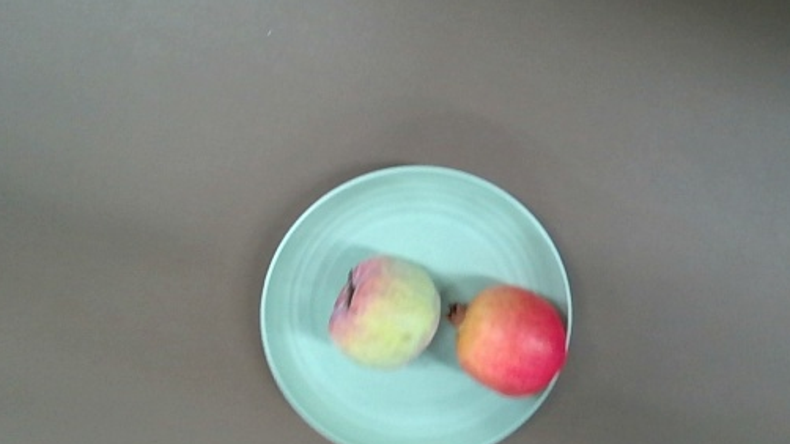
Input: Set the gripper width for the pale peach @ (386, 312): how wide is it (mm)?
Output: 69 millimetres
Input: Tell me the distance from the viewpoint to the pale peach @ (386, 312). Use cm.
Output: 39.4 centimetres
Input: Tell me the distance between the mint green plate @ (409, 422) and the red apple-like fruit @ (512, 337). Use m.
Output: 0.120 metres
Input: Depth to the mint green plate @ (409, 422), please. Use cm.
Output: 47.5 centimetres
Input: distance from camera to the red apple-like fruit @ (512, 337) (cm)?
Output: 41.0 centimetres
